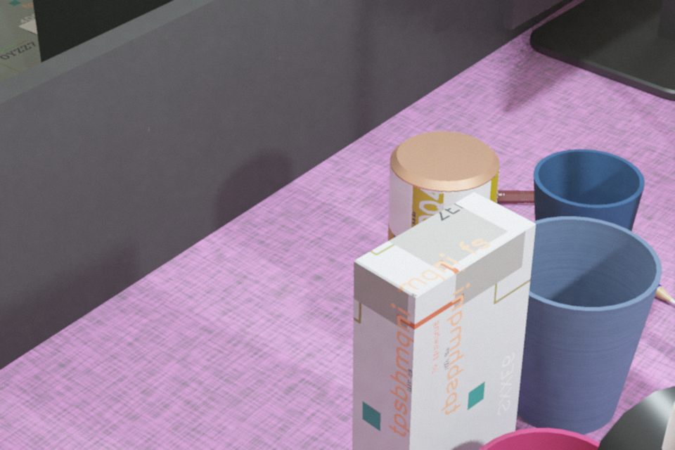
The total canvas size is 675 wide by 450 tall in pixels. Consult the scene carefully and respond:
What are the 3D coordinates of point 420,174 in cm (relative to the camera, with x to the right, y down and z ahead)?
(4.9, -3.0, 79.6)

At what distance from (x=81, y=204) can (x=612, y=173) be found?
0.34m

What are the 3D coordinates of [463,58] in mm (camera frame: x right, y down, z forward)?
(108, -142, 1155)

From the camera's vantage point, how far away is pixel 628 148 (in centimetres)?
105.8

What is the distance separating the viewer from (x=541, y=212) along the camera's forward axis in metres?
0.84

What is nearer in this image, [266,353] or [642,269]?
[642,269]

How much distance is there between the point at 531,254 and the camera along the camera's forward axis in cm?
67.0

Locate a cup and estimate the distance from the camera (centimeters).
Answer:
[580, 339], 73.5 centimeters

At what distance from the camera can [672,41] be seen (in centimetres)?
118.7

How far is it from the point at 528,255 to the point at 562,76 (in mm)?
516

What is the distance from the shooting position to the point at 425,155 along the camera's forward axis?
0.81 m

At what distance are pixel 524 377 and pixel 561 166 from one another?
15.9cm

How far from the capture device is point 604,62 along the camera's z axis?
1.15 m

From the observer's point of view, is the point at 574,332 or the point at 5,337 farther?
the point at 5,337

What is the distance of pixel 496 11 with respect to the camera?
1.17 m

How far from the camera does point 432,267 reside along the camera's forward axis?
0.63 meters

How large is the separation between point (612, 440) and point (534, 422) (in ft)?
0.87

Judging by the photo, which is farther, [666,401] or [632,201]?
[632,201]
